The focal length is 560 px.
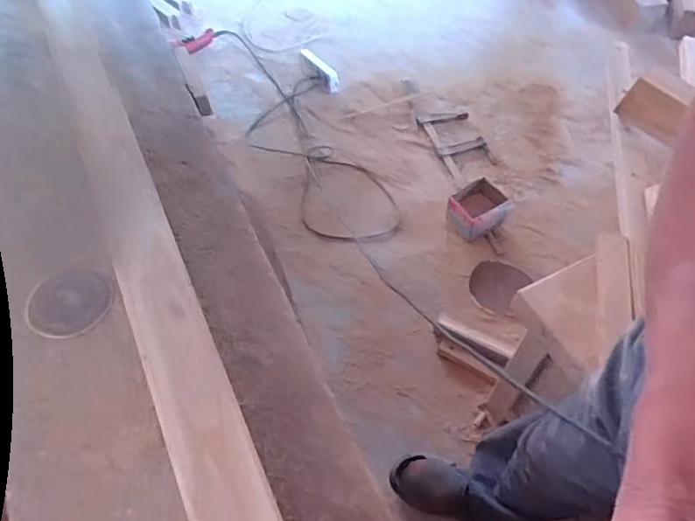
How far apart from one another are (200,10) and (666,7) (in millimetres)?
1798

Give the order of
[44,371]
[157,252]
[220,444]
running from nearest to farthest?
1. [220,444]
2. [157,252]
3. [44,371]

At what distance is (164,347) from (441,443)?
0.948 m

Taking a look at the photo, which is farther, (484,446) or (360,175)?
(360,175)

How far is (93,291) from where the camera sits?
64.8cm

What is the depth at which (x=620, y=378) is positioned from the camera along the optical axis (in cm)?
55.5

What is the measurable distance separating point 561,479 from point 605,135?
1469mm

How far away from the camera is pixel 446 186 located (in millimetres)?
1706

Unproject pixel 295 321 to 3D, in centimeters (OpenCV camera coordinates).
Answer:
(-6.0, 7.0, 64.4)

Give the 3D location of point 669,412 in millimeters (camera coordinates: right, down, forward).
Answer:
(168, 79, 290)

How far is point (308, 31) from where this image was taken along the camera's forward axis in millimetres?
2096

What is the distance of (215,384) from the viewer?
1.448 ft

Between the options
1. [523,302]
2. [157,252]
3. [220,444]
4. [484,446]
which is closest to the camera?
[220,444]

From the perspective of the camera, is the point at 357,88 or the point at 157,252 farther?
the point at 357,88

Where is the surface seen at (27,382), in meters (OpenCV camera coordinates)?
(-0.329, 0.126, 0.573)

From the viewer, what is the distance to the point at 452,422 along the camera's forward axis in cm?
129.5

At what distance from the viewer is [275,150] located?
1707 mm

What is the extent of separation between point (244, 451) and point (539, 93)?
6.312ft

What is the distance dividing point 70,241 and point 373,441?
32.58 inches

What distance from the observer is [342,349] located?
1.391 metres

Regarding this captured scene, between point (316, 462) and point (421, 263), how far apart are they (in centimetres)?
105.0

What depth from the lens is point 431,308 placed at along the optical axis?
1.455 m

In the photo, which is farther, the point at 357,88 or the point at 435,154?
the point at 357,88
